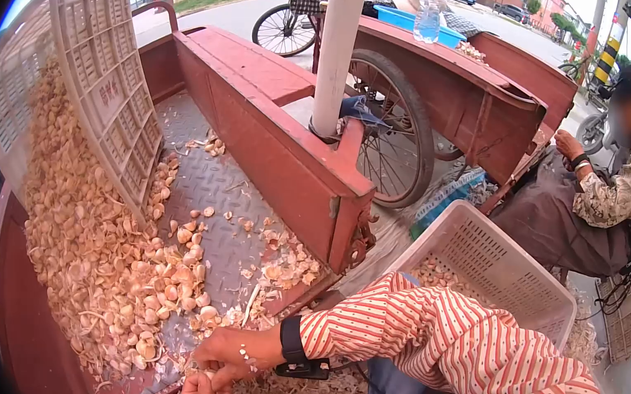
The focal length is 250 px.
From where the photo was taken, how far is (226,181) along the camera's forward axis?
0.578 metres

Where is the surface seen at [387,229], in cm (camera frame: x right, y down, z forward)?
(29.0, 13.3, 98.6)

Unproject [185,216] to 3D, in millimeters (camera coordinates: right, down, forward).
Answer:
(-303, 43, 528)

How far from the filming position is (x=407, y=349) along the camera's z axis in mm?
254

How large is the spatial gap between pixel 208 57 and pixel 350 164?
1.390 feet

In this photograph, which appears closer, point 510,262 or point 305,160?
point 305,160

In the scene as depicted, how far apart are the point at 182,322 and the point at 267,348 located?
9.38 inches

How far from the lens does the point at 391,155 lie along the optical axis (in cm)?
85.9

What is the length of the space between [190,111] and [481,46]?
4.499ft

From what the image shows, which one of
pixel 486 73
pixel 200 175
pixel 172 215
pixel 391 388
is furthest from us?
pixel 200 175

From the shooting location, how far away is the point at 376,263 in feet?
2.893

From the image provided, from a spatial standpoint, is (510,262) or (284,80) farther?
(510,262)

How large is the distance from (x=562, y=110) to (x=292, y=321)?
1.263 m

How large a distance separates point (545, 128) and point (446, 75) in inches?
25.81

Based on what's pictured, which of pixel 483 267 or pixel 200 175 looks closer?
pixel 200 175

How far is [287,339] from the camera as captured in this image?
267mm

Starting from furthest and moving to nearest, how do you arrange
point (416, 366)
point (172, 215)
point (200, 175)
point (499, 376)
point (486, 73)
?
point (200, 175) → point (172, 215) → point (486, 73) → point (416, 366) → point (499, 376)

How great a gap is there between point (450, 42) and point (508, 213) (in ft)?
1.954

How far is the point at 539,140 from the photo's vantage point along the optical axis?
68.3cm

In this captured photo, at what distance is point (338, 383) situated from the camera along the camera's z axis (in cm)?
57.7

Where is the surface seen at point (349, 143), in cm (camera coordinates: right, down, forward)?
(3.9, -6.1, 28.3)

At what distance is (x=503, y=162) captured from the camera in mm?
505

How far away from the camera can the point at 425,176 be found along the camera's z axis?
26.95 inches
